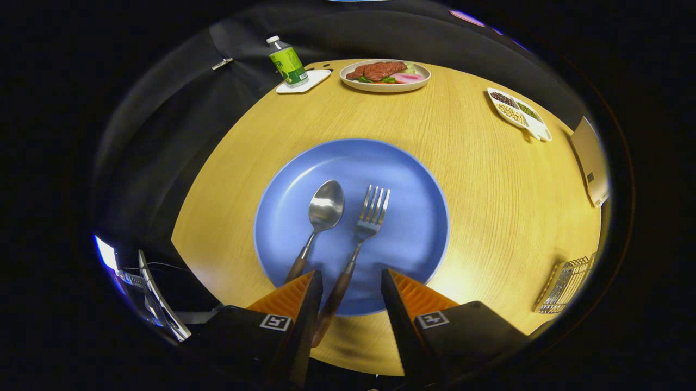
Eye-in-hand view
**Compare the depth of the spot at <334, 80> and the metal fork @ <370, 215>. Which is farther? Answer in a sentence.**
Of the spot at <334, 80> and the metal fork @ <370, 215>, the one farther from the camera is the spot at <334, 80>.

**The metal spoon @ <324, 209> to the round blue plate @ <403, 228>, how far? Answer in a sentence.**
Measured point to point, the metal spoon @ <324, 209> and the round blue plate @ <403, 228> are 0.084 metres apart.

**How far into the scene is the round blue plate @ <403, 228>, counting from the camera? Answer in a sentence.**
The round blue plate @ <403, 228> has a depth from the camera of 0.168 metres.

**Is the metal spoon @ <324, 209> located more distant from the camera compared to the spot at <264, 147>? Yes or no?**
No

